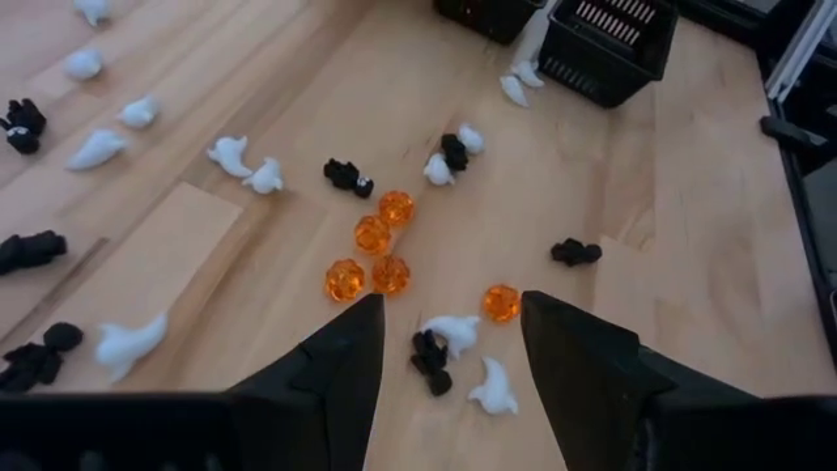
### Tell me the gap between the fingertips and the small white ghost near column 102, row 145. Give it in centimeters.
25.1 cm.

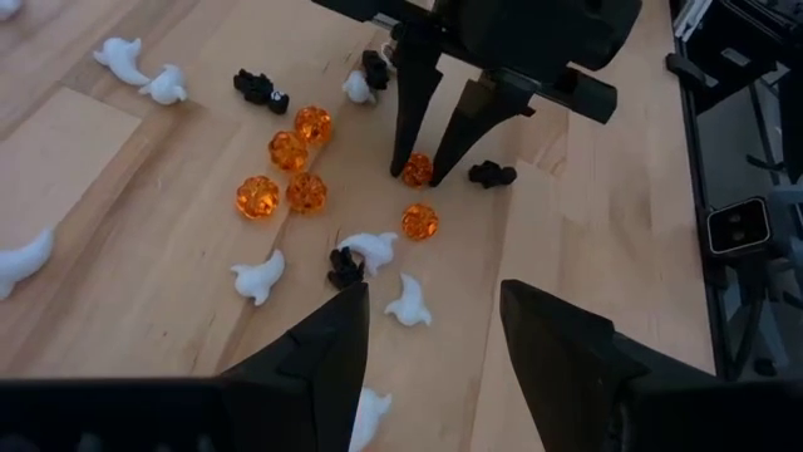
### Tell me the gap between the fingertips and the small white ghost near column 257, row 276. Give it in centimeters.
12.7 cm.

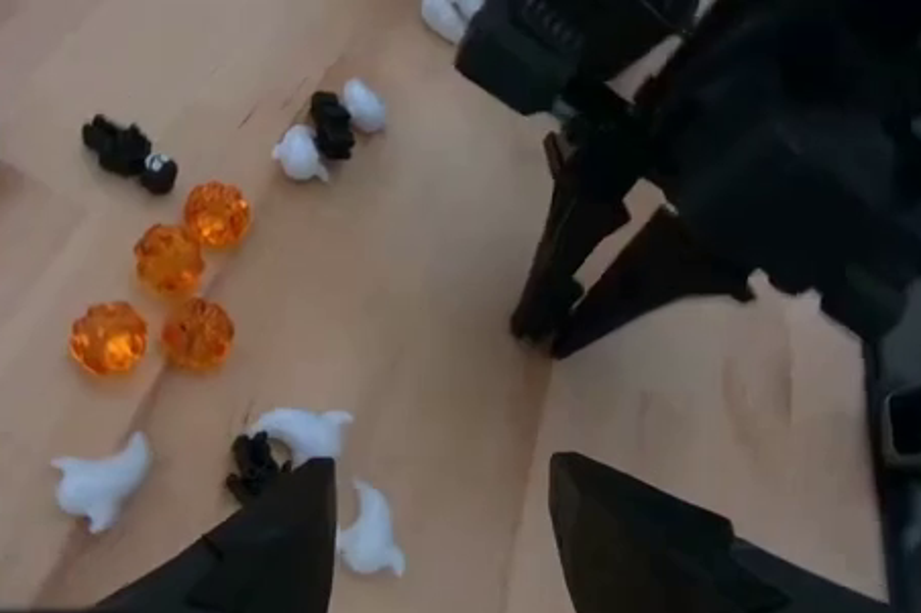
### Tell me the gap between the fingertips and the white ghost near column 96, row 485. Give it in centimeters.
12.3 cm.

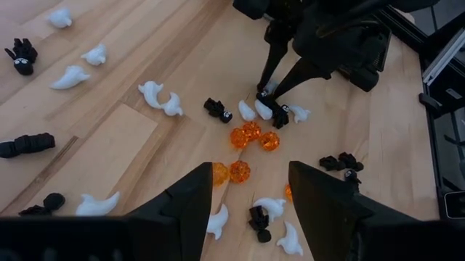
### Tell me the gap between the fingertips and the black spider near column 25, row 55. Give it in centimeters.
23.8 cm.

